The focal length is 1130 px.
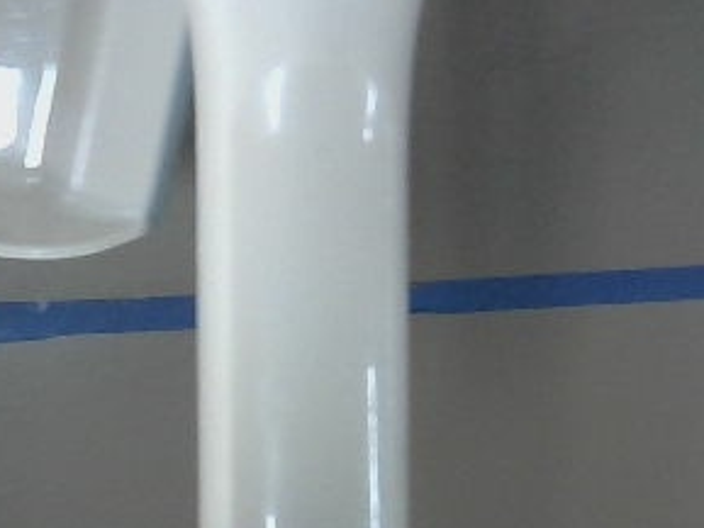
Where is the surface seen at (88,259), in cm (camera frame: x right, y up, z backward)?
(-7.1, 0.2, -29.9)

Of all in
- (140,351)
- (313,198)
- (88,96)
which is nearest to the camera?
(313,198)

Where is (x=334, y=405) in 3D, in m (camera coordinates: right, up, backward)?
(-0.002, -0.016, -0.124)

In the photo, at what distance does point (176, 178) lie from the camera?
296 millimetres

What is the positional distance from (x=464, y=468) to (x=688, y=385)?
0.069 metres

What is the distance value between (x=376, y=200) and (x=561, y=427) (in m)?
0.227

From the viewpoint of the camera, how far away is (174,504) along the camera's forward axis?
1.066 feet

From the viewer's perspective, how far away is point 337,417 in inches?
4.90

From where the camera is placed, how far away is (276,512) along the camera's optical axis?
0.406 ft

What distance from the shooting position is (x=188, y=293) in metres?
0.307

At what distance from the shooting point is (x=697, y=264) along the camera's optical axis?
330 mm

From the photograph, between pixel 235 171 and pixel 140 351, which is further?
pixel 140 351

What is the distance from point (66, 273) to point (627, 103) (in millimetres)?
156

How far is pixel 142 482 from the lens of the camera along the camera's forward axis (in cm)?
32.1

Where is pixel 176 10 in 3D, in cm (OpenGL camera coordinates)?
(-4.0, 5.7, -25.6)

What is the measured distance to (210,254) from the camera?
127 millimetres

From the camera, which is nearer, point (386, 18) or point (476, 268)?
point (386, 18)

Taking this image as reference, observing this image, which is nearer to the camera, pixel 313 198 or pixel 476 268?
pixel 313 198

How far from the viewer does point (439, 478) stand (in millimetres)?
337

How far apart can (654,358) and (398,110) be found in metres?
0.228

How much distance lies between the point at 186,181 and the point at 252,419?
0.180 metres

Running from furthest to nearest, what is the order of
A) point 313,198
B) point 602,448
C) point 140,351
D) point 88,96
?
point 602,448, point 140,351, point 88,96, point 313,198
